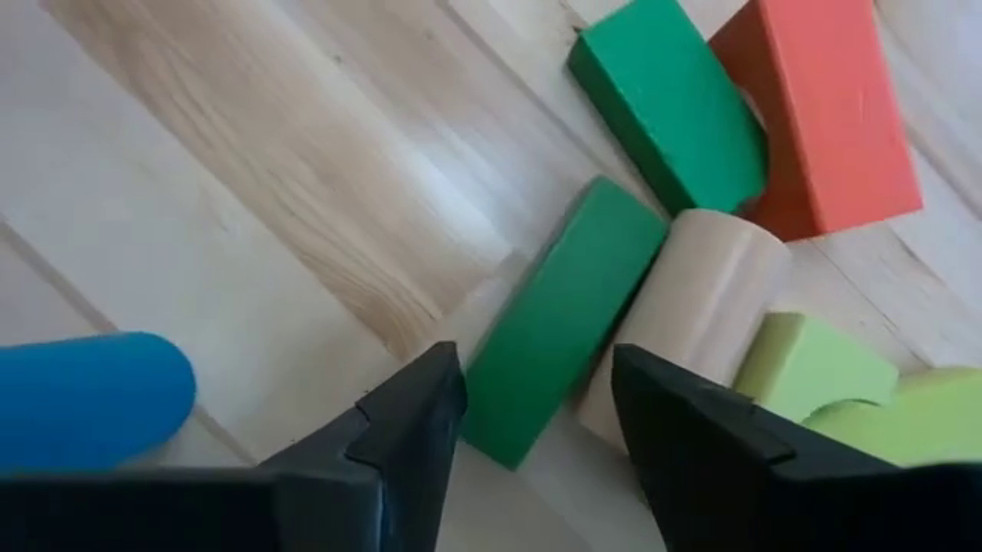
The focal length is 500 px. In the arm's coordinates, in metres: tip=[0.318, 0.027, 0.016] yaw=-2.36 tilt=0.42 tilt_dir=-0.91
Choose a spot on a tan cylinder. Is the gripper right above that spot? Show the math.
Tan cylinder: pixel (698, 313)
Going straight down, the gripper lands at: (544, 358)
Offset right in the image ≈ 0.033 m
Offset up in the image ≈ 0.011 m
Image right, in the arm's axes = (cos(yaw), sin(yaw)) = (cos(-2.36), sin(-2.36)) = (-0.710, -0.704)
Image up, in the arm's axes = (-sin(yaw), cos(yaw)) = (0.704, -0.710)
Move = offset right × image right + offset up × image up = 0.033 × (-0.710, -0.704) + 0.011 × (0.704, -0.710) = (-0.016, -0.031) m
New position = tip + move = (0.318, 0.027) + (-0.016, -0.031) = (0.302, -0.004) m
Length of the move = √((-0.016)² + (-0.031)²) = 0.035 m
Lined up (within 0.02 m)? 0.035 ≥ 0.02, so no
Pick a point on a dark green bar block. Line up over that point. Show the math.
Dark green bar block: pixel (560, 324)
Going straight down, the gripper lands at: (544, 358)
Offset right in the image ≈ 0.004 m
Offset up in the image ≈ 0.009 m
Image right, in the arm's axes = (cos(yaw), sin(yaw)) = (cos(-2.36), sin(-2.36)) = (-0.710, -0.704)
Image up, in the arm's axes = (-sin(yaw), cos(yaw)) = (0.704, -0.710)
Move = offset right × image right + offset up × image up = 0.004 × (-0.710, -0.704) + 0.009 × (0.704, -0.710) = (0.003, -0.009) m
New position = tip + move = (0.318, 0.027) + (0.003, -0.009) = (0.321, 0.018) m
Length of the move = √(0.003² + (-0.009)²) = 0.009 m
Lined up before the move (within 0.02 m)? 0.009 < 0.02, so yes
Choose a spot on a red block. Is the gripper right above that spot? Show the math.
Red block: pixel (813, 108)
Going straight down, the gripper lands at: (544, 358)
Offset right in the image ≈ 0.058 m
Offset up in the image ≈ 0.057 m
Image right, in the arm's axes = (cos(yaw), sin(yaw)) = (cos(-2.36), sin(-2.36)) = (-0.710, -0.704)
Image up, in the arm's axes = (-sin(yaw), cos(yaw)) = (0.704, -0.710)
Move = offset right × image right + offset up × image up = 0.058 × (-0.710, -0.704) + 0.057 × (0.704, -0.710) = (-0.001, -0.081) m
New position = tip + move = (0.318, 0.027) + (-0.001, -0.081) = (0.317, -0.054) m
Length of the move = √((-0.001)² + (-0.081)²) = 0.081 m
Lined up (within 0.02 m)? 0.081 ≥ 0.02, so no
